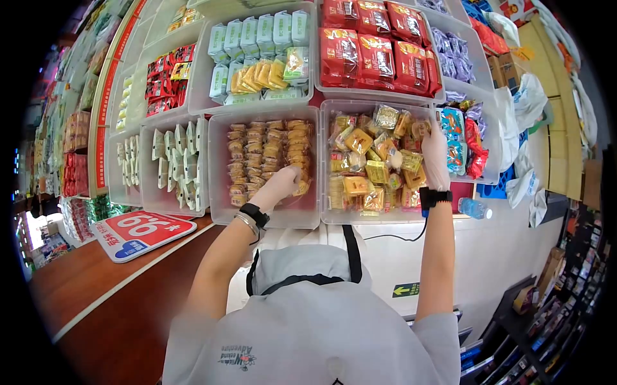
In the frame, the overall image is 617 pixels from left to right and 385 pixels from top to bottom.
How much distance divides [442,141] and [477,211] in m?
0.349

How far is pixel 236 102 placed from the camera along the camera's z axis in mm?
438

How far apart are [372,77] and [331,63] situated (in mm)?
86

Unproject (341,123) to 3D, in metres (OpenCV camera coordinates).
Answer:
(0.068, -0.180, 0.477)

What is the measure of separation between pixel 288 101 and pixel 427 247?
441 mm

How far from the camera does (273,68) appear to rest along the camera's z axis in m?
0.385

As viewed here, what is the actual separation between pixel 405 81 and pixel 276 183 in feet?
1.171

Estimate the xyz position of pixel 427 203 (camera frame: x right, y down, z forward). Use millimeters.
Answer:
(236, 20, 367)

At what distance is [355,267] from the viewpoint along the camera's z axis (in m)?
0.400

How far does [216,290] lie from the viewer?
261mm

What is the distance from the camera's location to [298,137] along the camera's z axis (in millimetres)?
534

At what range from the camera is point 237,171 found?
0.558m

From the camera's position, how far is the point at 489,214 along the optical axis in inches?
17.35

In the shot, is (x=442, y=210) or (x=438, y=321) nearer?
(x=438, y=321)

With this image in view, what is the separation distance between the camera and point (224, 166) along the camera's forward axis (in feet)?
1.773

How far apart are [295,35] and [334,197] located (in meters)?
0.433

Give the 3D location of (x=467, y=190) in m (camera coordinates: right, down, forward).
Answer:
(0.569, -0.014, 0.572)

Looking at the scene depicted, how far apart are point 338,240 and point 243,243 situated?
0.753 feet

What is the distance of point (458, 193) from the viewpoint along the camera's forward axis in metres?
0.581
